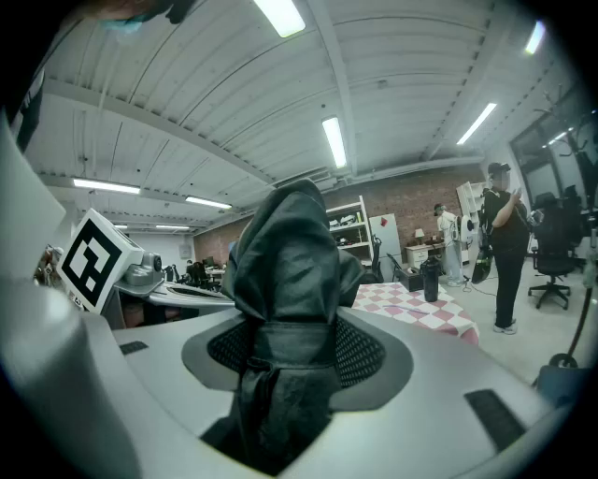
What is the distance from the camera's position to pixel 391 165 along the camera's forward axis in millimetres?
3146

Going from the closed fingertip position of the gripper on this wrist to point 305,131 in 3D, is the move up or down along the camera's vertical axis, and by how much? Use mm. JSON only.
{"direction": "up", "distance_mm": 1731}

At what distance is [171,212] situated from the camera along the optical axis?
12.418 ft

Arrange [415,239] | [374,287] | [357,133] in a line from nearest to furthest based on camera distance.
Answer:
[374,287] < [357,133] < [415,239]

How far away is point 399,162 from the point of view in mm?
2998

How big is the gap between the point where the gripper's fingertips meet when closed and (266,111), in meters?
2.214

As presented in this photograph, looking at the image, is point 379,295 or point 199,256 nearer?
point 379,295

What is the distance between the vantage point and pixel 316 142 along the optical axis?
223.2cm

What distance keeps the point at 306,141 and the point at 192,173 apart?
2.279 m

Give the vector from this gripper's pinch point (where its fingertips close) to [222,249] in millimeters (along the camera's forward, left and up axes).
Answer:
(5030, 2960, -396)

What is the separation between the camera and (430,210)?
270.9 centimetres

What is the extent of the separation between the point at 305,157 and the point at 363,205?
5.052 feet

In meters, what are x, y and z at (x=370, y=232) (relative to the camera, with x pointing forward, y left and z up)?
(2.916, -1.568, 0.117)

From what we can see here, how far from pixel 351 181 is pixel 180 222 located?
603.7cm

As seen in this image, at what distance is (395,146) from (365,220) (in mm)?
1774

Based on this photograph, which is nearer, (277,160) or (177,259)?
(277,160)

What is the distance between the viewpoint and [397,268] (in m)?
2.448

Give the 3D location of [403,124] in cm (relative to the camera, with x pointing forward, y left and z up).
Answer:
(174.9, -182.4, 197.8)

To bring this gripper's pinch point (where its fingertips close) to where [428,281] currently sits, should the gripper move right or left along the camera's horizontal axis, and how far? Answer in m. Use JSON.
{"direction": "right", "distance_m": 0.615}

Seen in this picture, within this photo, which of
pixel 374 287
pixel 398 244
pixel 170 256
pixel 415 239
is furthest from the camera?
pixel 170 256

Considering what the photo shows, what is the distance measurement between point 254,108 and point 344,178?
2.455 meters

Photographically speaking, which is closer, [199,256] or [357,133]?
[357,133]

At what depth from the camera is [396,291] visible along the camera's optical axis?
746mm

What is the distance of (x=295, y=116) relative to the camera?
162.2cm

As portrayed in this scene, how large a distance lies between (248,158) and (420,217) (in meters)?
4.057

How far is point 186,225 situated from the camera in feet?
15.221

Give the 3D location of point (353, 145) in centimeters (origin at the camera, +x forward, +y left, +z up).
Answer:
(211.4, -94.6, 159.8)
